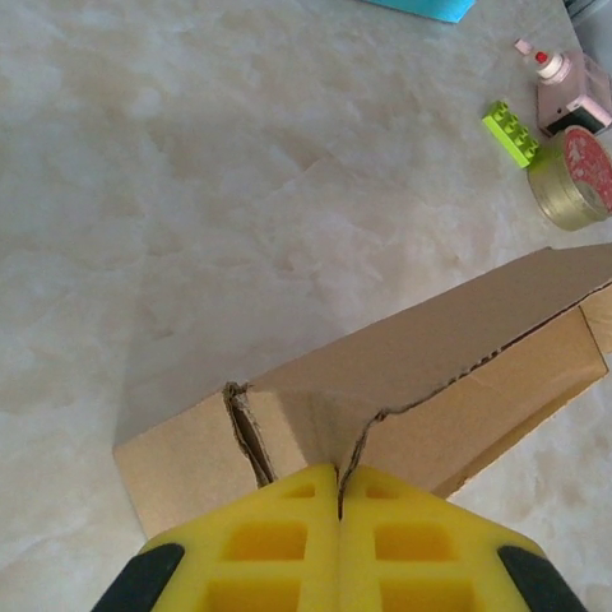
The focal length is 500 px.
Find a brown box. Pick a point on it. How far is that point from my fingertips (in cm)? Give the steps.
Where the fingertips would meet: at (340, 493), depth: about 9.4 cm
Brown box: at (390, 407), depth: about 8.0 cm
Forward = object depth - fingertip depth = 8.0 - 9.4 = -1.4 cm
Right of the fingertips: about 0.8 cm
Down from the fingertips: about -1.9 cm
Total distance = sqrt(forward^2 + right^2 + down^2) = sqrt((-1.4)^2 + 0.8^2 + (-1.9)^2) = 2.5 cm
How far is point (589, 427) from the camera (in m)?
0.439
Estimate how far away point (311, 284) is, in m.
0.319
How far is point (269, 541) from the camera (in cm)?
7.2
